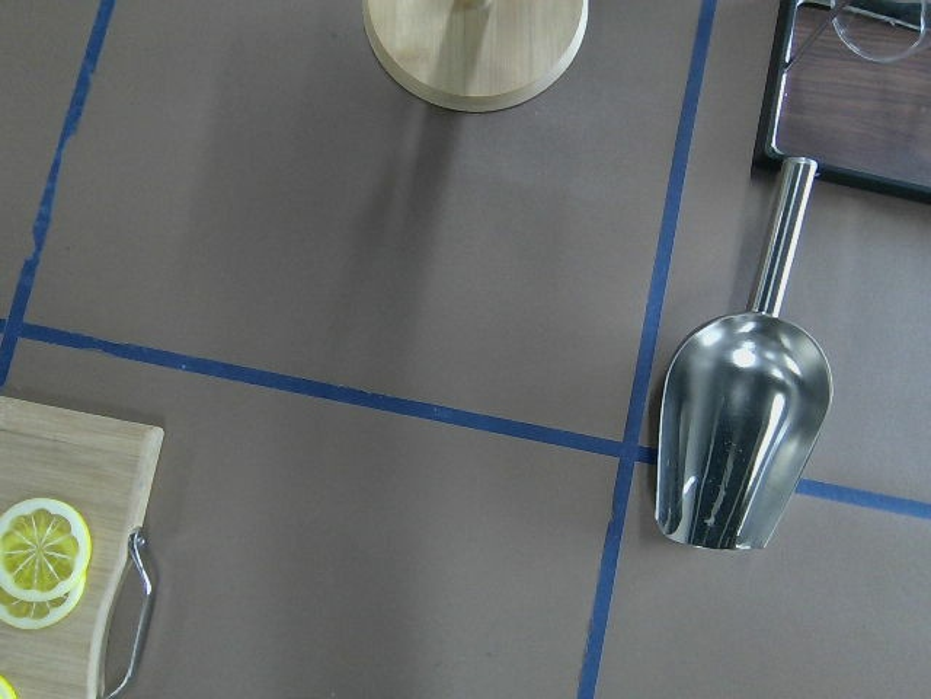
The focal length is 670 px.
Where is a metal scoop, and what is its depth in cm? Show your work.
Pixel: (748, 379)
Edge pixels: (696, 331), (831, 384)
Apparent size = √((831 - 696)² + (384 - 331)²) = 145 px
Actual size ≈ 8.6 cm
Distance from the camera = focal length · actual size / apparent size = 670 · 8.6 / 145 = 39.7 cm
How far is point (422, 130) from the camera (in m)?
0.446
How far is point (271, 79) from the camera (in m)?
0.445
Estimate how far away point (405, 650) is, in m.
0.415
